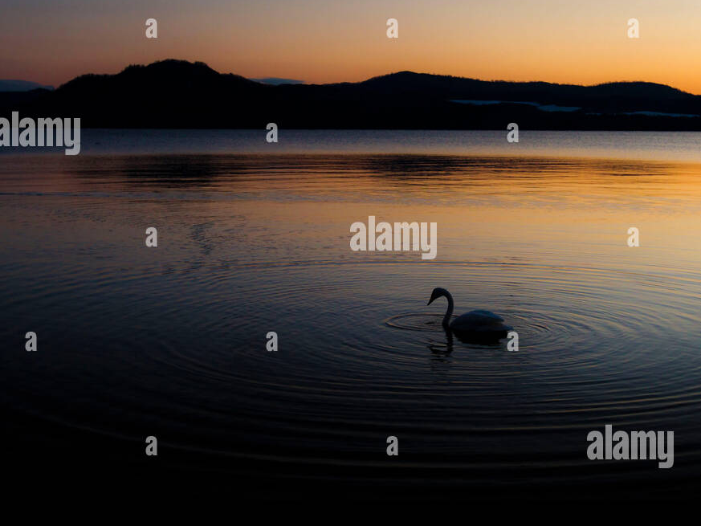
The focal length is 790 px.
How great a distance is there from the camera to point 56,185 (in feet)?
163

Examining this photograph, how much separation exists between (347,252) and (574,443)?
15112 millimetres

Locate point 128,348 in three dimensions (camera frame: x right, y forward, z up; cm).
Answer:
(-405, 1467, -156)

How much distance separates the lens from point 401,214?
34.8 meters

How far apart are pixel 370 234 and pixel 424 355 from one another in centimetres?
1434

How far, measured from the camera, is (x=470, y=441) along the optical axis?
10.4m

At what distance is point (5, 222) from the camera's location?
104ft

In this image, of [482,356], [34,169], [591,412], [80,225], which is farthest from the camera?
[34,169]

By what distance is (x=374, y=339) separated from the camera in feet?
49.5

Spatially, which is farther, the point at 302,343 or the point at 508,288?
the point at 508,288

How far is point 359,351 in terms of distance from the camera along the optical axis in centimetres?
1432

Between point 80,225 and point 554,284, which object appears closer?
point 554,284

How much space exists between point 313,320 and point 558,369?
17.9 ft

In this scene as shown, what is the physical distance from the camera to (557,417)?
11.2 meters

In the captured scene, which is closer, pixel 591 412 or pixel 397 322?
pixel 591 412

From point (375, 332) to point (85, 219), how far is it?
819 inches

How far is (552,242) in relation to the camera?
87.9 feet

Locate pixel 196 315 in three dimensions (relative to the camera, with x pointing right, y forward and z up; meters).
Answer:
(-3.25, 16.95, -1.11)

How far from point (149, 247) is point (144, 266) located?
316 cm

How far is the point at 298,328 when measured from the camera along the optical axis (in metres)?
16.0

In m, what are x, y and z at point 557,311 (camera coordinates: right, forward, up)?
(4.55, 17.18, -1.08)

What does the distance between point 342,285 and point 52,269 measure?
26.8 ft

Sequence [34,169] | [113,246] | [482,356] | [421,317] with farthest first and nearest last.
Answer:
[34,169], [113,246], [421,317], [482,356]
